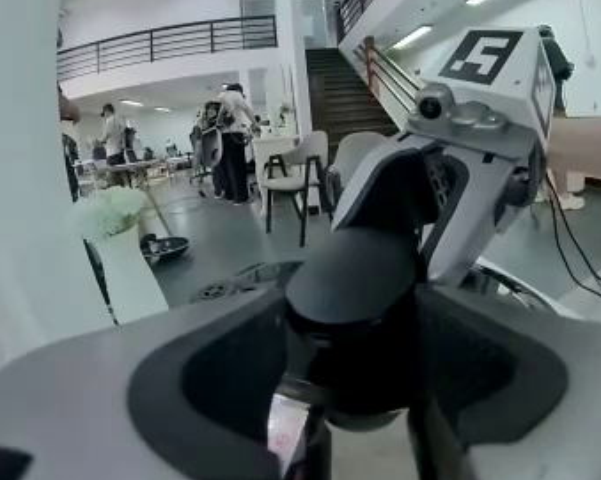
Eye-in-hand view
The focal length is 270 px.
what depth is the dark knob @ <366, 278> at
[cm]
Roughly 11.9 cm from the viewpoint.
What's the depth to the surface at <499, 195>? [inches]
The camera is 5.0 in from the surface at <499, 195>.
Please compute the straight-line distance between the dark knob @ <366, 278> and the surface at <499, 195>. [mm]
About 91 mm apart.
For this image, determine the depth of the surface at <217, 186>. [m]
Approximately 3.430 m.
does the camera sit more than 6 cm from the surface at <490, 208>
yes
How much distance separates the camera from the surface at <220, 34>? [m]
About 4.625 m from the camera.
